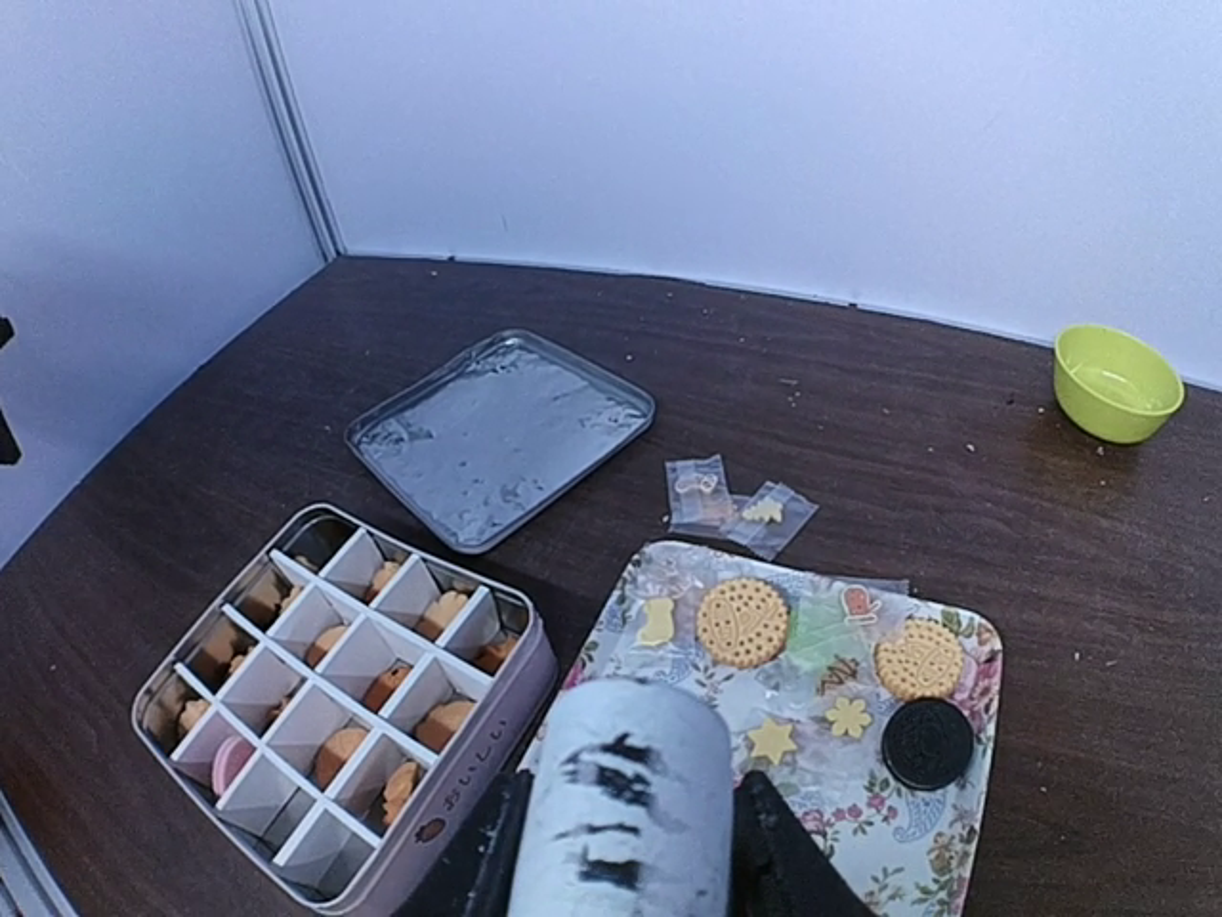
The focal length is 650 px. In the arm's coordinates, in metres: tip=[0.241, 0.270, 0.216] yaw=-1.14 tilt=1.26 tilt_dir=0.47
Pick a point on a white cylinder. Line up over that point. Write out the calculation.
White cylinder: pixel (631, 816)
Spot straight below the gripper: (630, 800)
Offset right in the picture: about 0.004 m
Offset up in the picture: about -0.012 m
Picture right, in the arm's axes = (cos(yaw), sin(yaw)) = (cos(-1.14), sin(-1.14)) = (0.418, -0.909)
Picture up, in the arm's axes = (-sin(yaw), cos(yaw)) = (0.909, 0.418)
Move = offset right * picture right + offset up * picture up = 0.004 * (0.418, -0.909) + (-0.012) * (0.909, 0.418) = (-0.009, -0.009) m
Target = tip + move = (0.241, 0.270) + (-0.009, -0.009) = (0.232, 0.261) m
Length of the move = sqrt((-0.009)^2 + (-0.009)^2) = 0.013 m
Lined up before moving (within 0.02 m)? 0.013 < 0.02, so yes
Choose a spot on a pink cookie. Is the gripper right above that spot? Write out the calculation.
Pink cookie: pixel (235, 749)
Spot straight below the gripper: (630, 800)
Offset right in the picture: about -0.221 m
Offset up in the picture: about 0.067 m
Picture right, in the arm's axes = (cos(yaw), sin(yaw)) = (cos(-1.14), sin(-1.14)) = (0.418, -0.909)
Picture up, in the arm's axes = (-sin(yaw), cos(yaw)) = (0.909, 0.418)
Move = offset right * picture right + offset up * picture up = -0.221 * (0.418, -0.909) + 0.067 * (0.909, 0.418) = (-0.031, 0.229) m
Target = tip + move = (0.241, 0.270) + (-0.031, 0.229) = (0.210, 0.499) m
Length of the move = sqrt((-0.031)^2 + 0.229^2) = 0.231 m
Lined up (within 0.02 m)? 0.231 >= 0.02, so no
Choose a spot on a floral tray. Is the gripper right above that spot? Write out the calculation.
Floral tray: pixel (902, 845)
Spot straight below the gripper: (630, 800)
Offset right in the picture: about 0.097 m
Offset up in the picture: about 0.027 m (measured in the arm's xy plane; from this camera angle, the point appears below the landing spot)
Picture right, in the arm's axes = (cos(yaw), sin(yaw)) = (cos(-1.14), sin(-1.14)) = (0.418, -0.909)
Picture up, in the arm's axes = (-sin(yaw), cos(yaw)) = (0.909, 0.418)
Move = offset right * picture right + offset up * picture up = 0.097 * (0.418, -0.909) + 0.027 * (0.909, 0.418) = (0.065, -0.077) m
Target = tip + move = (0.241, 0.270) + (0.065, -0.077) = (0.306, 0.193) m
Length of the move = sqrt(0.065^2 + (-0.077)^2) = 0.101 m
Lined up (within 0.02 m)? 0.101 >= 0.02, so no
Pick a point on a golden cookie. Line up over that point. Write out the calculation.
Golden cookie: pixel (745, 612)
Spot straight below the gripper: (630, 800)
Offset right in the picture: about 0.037 m
Offset up in the picture: about 0.155 m
Picture right, in the arm's axes = (cos(yaw), sin(yaw)) = (cos(-1.14), sin(-1.14)) = (0.418, -0.909)
Picture up, in the arm's axes = (-sin(yaw), cos(yaw)) = (0.909, 0.418)
Move = offset right * picture right + offset up * picture up = 0.037 * (0.418, -0.909) + 0.155 * (0.909, 0.418) = (0.156, 0.031) m
Target = tip + move = (0.241, 0.270) + (0.156, 0.031) = (0.397, 0.301) m
Length of the move = sqrt(0.156^2 + 0.031^2) = 0.159 m
Lined up before moving (within 0.02 m)? 0.159 >= 0.02, so no
